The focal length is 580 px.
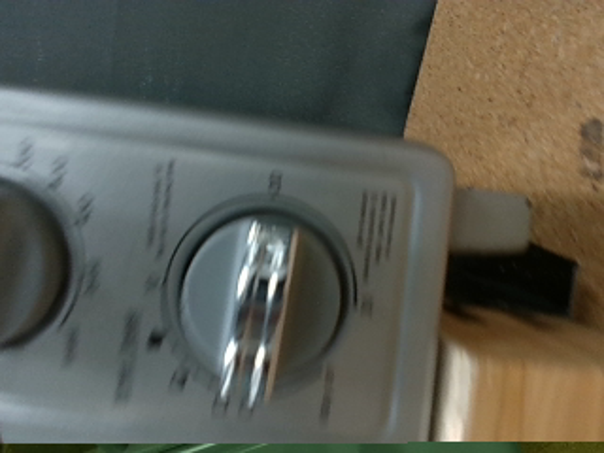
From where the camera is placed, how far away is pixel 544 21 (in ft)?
0.784

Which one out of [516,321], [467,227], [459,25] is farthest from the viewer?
[459,25]

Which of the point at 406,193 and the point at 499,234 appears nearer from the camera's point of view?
the point at 406,193

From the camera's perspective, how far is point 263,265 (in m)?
0.118

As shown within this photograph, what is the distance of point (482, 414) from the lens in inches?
5.15

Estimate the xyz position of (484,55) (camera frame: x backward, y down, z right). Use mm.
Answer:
(-287, -84, 85)

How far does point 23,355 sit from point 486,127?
0.222 metres

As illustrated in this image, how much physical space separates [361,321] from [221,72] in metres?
0.291

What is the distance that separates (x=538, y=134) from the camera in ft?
0.766

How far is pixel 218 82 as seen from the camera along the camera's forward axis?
387 millimetres

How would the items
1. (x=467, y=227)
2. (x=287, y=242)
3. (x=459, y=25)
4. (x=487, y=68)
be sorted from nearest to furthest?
(x=287, y=242) < (x=467, y=227) < (x=487, y=68) < (x=459, y=25)

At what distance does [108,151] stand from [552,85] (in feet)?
0.580

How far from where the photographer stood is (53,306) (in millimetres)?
126

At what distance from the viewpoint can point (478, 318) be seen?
0.182 metres

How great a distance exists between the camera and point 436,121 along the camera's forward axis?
33.4 centimetres

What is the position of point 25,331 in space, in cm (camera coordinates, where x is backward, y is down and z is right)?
(-12.6, 2.3, -6.2)

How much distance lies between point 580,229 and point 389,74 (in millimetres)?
213

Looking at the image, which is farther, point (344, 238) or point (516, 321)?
point (516, 321)

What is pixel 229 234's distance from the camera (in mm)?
127

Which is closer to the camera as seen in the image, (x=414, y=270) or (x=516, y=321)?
(x=414, y=270)

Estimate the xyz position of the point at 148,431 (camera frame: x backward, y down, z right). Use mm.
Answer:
(-129, 46, -36)

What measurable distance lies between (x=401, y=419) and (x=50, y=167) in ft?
0.318

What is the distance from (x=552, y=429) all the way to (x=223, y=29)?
1.057ft
